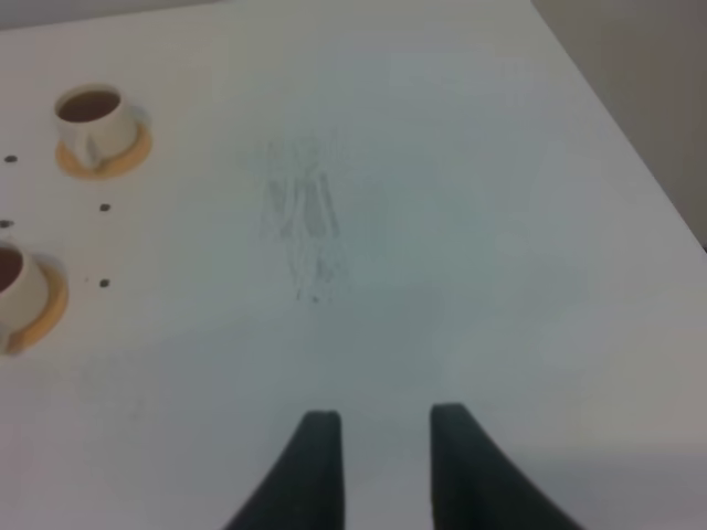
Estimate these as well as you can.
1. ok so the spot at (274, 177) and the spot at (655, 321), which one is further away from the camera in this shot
the spot at (274, 177)
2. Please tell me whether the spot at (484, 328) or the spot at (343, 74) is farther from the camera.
the spot at (343, 74)
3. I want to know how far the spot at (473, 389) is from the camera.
approx. 338 mm
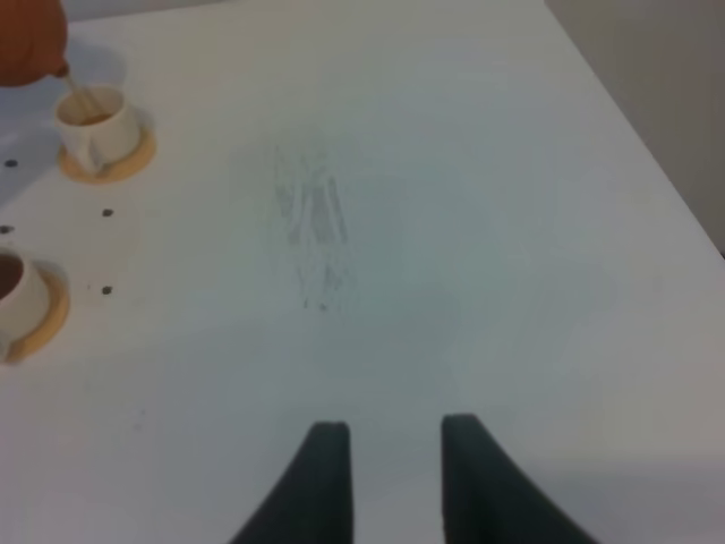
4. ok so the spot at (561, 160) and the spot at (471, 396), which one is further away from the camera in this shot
the spot at (561, 160)
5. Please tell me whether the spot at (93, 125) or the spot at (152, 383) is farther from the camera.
the spot at (93, 125)
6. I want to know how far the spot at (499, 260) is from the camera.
approx. 396 mm
